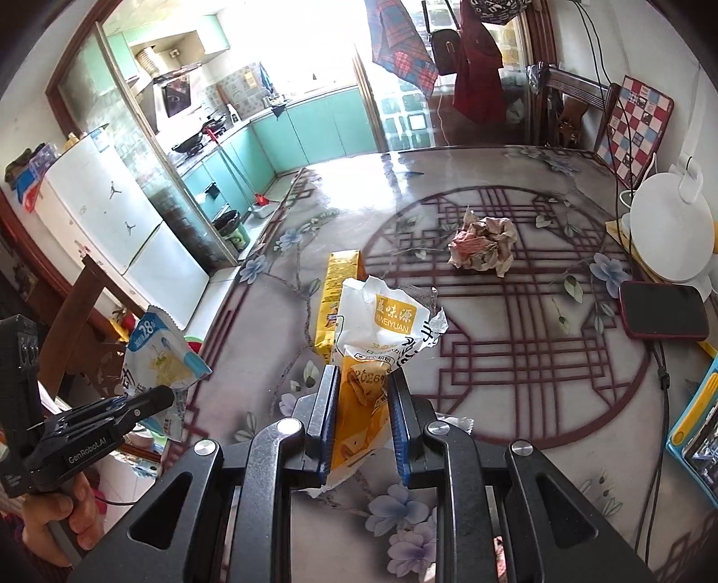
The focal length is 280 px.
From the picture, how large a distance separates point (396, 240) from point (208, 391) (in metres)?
0.354

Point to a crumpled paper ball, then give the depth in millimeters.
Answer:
(483, 249), 300 millimeters

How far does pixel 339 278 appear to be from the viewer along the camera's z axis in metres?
0.304

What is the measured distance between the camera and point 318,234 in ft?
1.562

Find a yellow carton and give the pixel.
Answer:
[334,294]

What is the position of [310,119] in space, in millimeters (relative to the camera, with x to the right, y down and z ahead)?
(-465, -1733, 2180)

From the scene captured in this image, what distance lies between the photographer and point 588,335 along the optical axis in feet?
0.764

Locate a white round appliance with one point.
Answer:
(669, 233)

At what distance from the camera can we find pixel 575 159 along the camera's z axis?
44.0cm

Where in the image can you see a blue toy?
(698, 417)

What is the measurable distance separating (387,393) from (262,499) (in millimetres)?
67

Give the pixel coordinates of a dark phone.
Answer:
(662, 312)

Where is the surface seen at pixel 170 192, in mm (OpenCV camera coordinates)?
(-1254, -732, 1416)

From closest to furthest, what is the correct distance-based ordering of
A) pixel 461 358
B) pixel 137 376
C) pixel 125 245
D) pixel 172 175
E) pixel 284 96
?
pixel 137 376, pixel 461 358, pixel 125 245, pixel 172 175, pixel 284 96

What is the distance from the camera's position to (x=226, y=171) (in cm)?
194.4

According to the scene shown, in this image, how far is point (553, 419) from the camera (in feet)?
0.658

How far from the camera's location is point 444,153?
1.838 ft

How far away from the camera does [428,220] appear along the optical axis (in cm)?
41.9

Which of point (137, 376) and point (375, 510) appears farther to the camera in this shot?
point (375, 510)

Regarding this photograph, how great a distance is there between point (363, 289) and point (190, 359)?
0.156 m

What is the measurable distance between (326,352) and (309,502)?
0.155m

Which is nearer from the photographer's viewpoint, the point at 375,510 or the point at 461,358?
the point at 375,510
